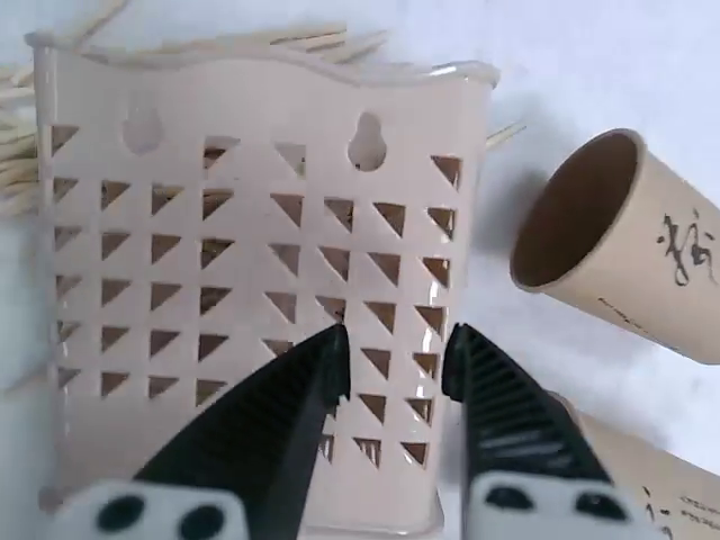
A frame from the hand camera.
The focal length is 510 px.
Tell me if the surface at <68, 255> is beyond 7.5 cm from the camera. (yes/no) Yes
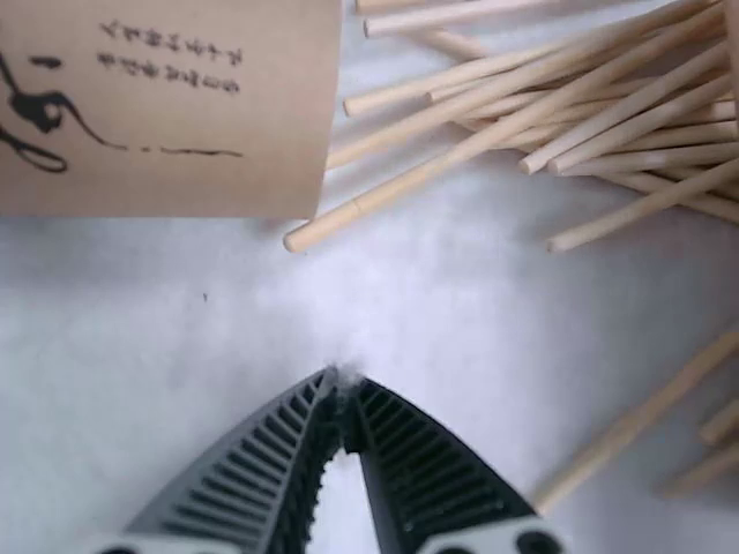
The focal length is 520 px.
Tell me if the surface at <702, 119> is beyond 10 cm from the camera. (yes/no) Yes
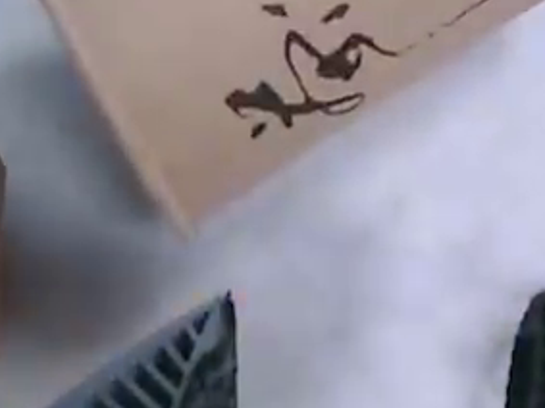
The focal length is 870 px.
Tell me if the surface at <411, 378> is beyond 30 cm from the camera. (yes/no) No
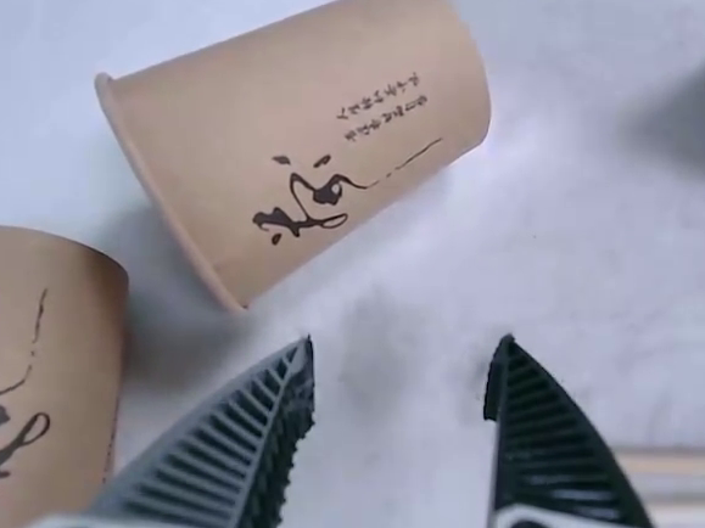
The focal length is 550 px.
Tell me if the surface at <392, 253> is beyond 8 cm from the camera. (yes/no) Yes
